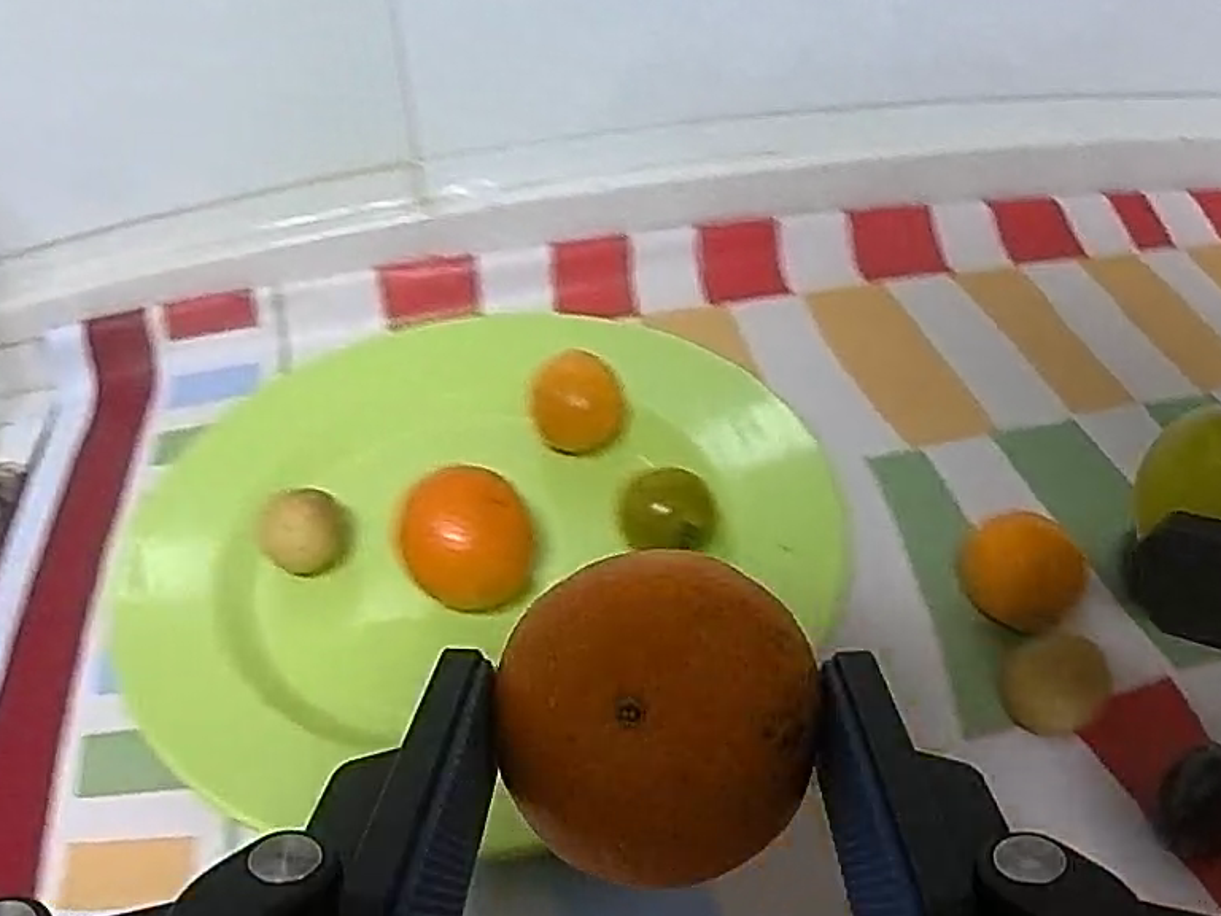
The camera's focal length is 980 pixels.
<question>Would a depth camera at this viewpoint give the large orange at (x=660, y=718) a lesser depth reading than the dark plum-like fruit at (x=1209, y=797)?</question>
<answer>Yes</answer>
<question>With only leftward moves allowed in the camera's view, which of the large orange at (x=660, y=718) or the dark plum-like fruit at (x=1209, y=797) should be moved to close the gap between them?</question>
<answer>The dark plum-like fruit</answer>
<question>If the large orange at (x=660, y=718) were pushed straight away from the dark plum-like fruit at (x=1209, y=797), which way would it move from the camera's view, left or right?</question>
<answer>Left</answer>
<question>After a pan to centre the beige fruit at (x=1058, y=681) that stops halfway, on which side of centre does the beige fruit at (x=1058, y=681) remain, right or left?</question>
<answer>Right</answer>
